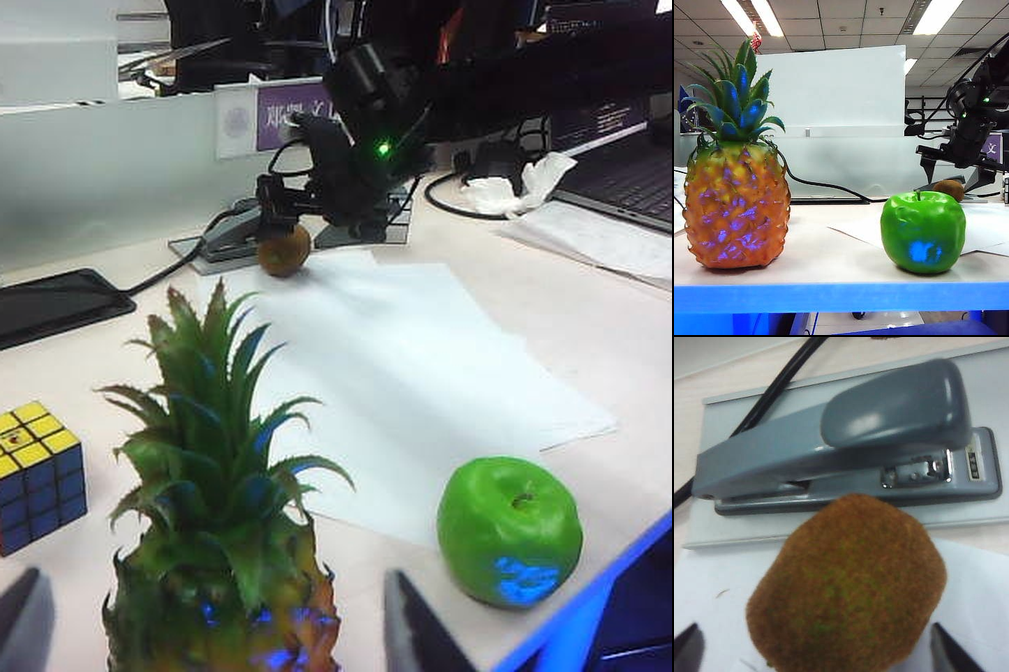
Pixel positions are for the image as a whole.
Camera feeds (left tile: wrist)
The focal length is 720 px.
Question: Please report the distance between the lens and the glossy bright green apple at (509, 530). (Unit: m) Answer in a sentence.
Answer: The z-distance from the camera to the glossy bright green apple at (509, 530) is 0.395 meters.

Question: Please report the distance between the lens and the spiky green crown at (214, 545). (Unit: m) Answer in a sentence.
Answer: The z-distance from the camera to the spiky green crown at (214, 545) is 0.264 meters.

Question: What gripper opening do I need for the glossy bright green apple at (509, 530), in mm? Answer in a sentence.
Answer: The span of the glossy bright green apple at (509, 530) from edge to edge is 81 millimeters.

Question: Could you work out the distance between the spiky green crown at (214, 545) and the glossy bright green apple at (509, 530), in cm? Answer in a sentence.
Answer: Going straight from the spiky green crown at (214, 545) to the glossy bright green apple at (509, 530) covers 20.0 centimeters.

